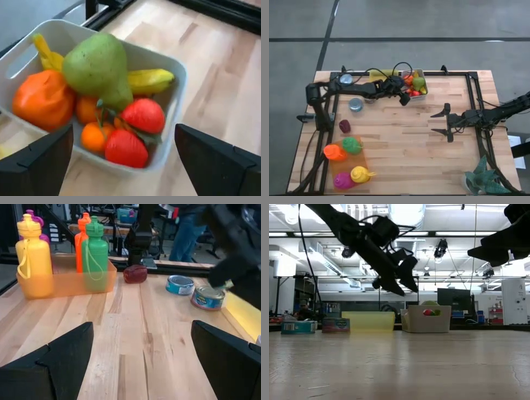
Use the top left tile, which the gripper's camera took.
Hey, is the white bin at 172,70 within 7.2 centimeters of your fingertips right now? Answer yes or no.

no

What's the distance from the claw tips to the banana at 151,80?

My estimate: 11.6 centimeters.

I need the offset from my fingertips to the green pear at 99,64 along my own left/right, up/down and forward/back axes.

Looks like 2.0 centimeters to the left, 2.8 centimeters up and 7.8 centimeters forward.

